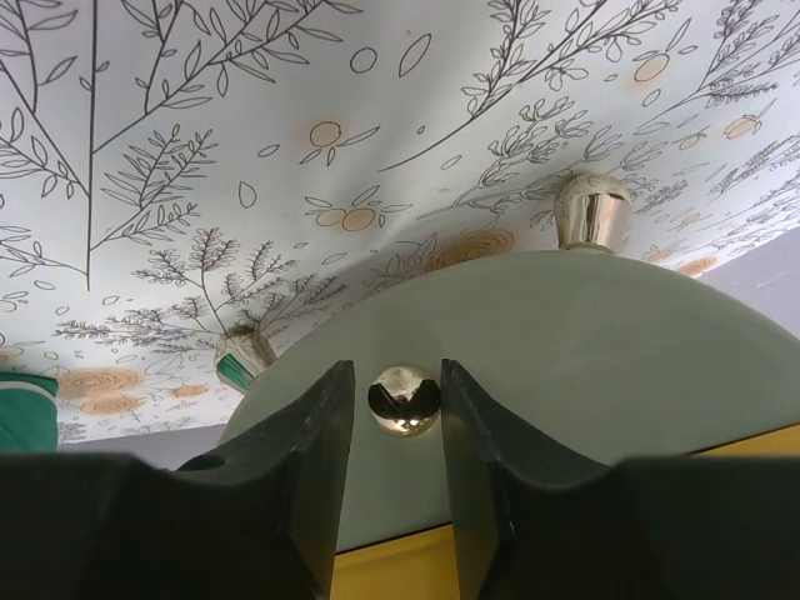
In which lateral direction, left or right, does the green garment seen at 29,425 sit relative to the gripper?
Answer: Left, no doubt.
